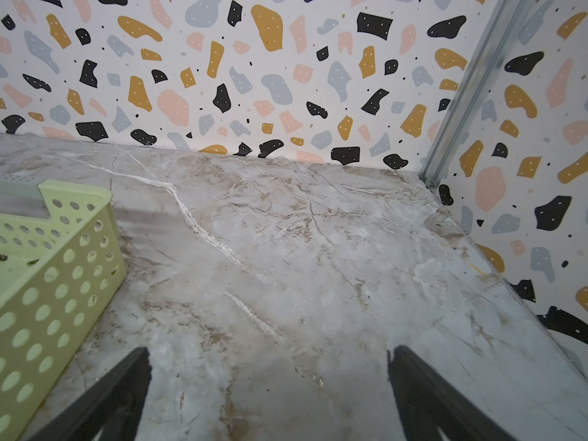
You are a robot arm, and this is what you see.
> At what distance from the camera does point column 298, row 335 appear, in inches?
8.3
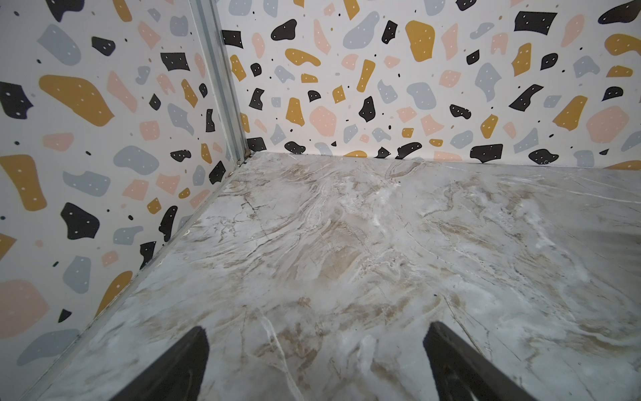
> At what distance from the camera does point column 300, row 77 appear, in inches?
16.9
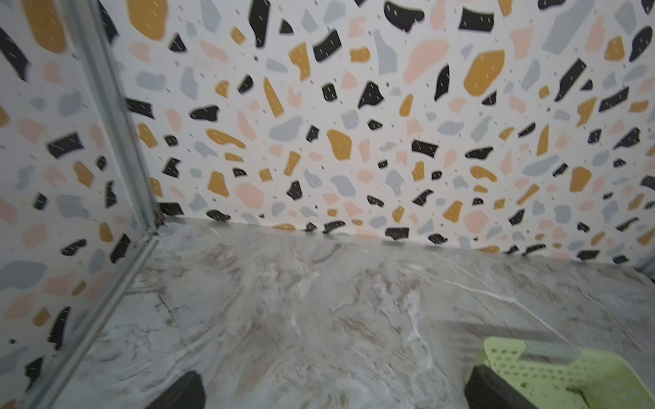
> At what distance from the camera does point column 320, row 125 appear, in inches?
19.0
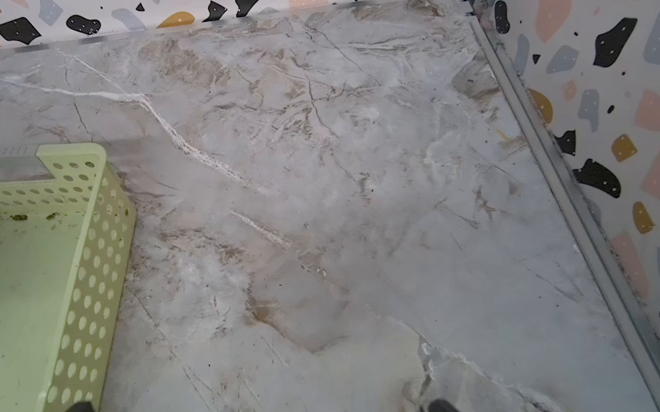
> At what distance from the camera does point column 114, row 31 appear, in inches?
18.9
